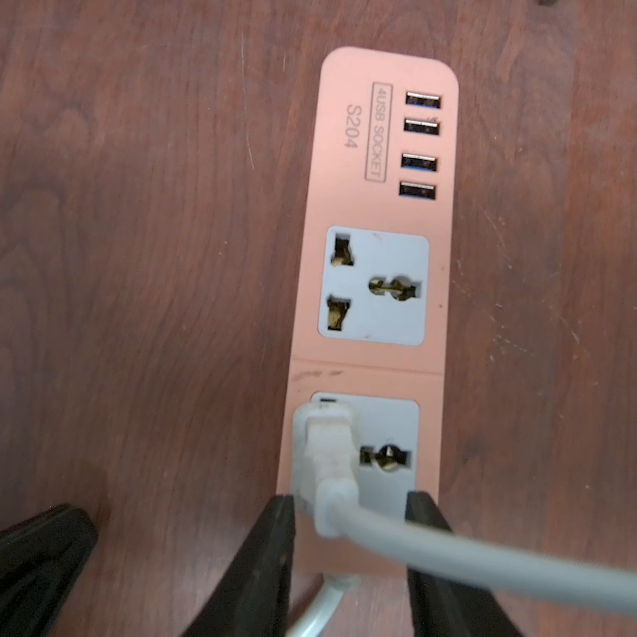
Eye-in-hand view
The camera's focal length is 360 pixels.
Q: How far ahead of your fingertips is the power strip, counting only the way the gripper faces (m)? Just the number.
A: 0.069
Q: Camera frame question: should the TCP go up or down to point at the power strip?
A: up
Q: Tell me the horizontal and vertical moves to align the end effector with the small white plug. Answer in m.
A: 0.010 to the left / 0.017 up
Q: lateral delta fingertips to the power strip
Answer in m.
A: 0.006 to the right
